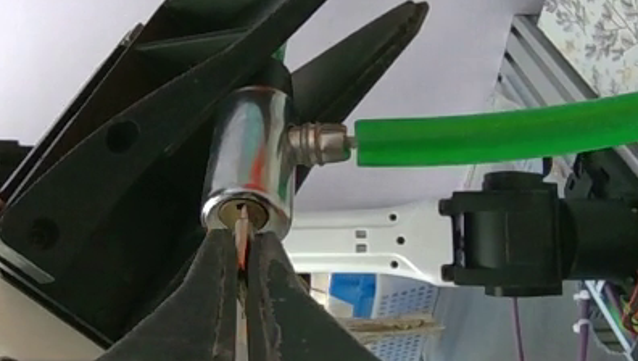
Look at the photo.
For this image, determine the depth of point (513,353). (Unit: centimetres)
Approx. 77.0 cm

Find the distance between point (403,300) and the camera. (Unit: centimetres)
Approx. 96.9 cm

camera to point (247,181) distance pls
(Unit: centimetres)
Approx. 15.5 cm

